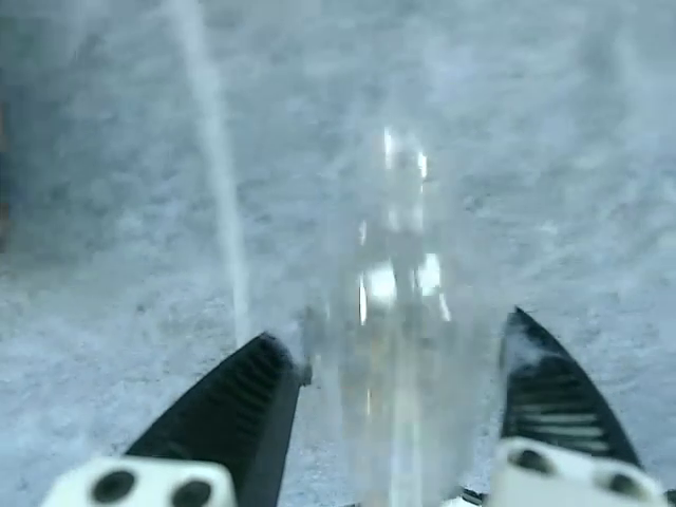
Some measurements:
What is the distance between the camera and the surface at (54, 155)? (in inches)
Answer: 4.4 in
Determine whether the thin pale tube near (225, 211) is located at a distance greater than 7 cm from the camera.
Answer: yes
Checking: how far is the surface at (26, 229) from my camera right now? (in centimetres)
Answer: 12.7 cm
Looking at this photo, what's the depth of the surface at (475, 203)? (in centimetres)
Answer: 12.1 cm
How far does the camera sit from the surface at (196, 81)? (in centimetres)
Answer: 10.2 cm
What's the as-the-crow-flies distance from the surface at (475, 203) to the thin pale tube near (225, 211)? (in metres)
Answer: 0.064 m
